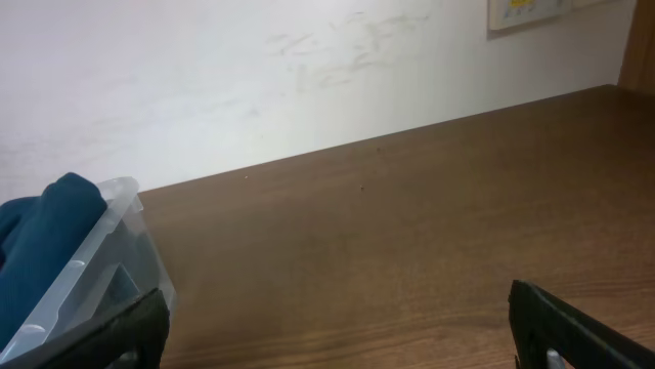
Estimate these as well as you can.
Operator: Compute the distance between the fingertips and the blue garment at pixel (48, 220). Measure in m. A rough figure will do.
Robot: 0.22
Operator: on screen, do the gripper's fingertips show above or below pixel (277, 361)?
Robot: above
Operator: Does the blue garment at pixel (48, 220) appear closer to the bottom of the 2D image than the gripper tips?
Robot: no
